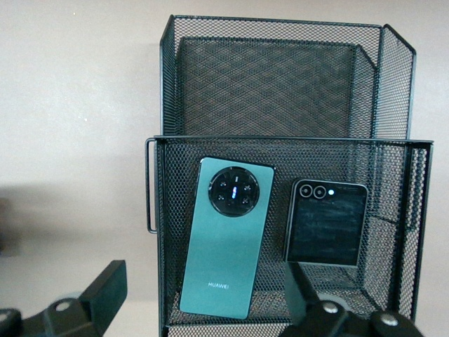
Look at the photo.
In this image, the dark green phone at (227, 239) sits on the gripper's right.
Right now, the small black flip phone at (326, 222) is 14.4 cm from the gripper tips.
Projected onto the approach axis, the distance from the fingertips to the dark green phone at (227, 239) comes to 9.3 cm.
